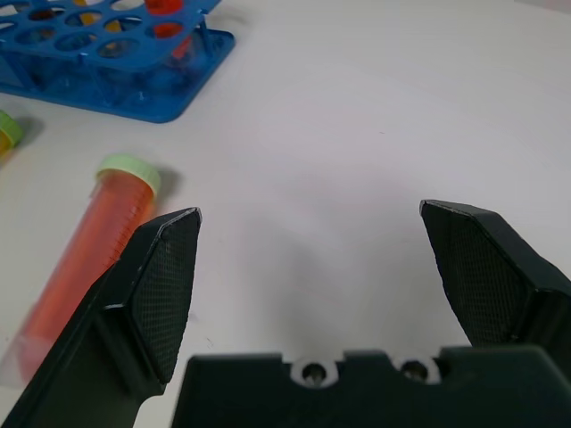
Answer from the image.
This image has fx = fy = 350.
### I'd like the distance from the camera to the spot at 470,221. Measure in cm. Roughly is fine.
~8 cm

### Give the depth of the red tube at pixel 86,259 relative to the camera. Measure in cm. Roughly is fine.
~16 cm

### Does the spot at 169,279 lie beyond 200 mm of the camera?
no

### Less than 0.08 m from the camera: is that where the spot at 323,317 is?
no

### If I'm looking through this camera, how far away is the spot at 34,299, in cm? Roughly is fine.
~17 cm

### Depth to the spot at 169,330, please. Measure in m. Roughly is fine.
~0.07 m

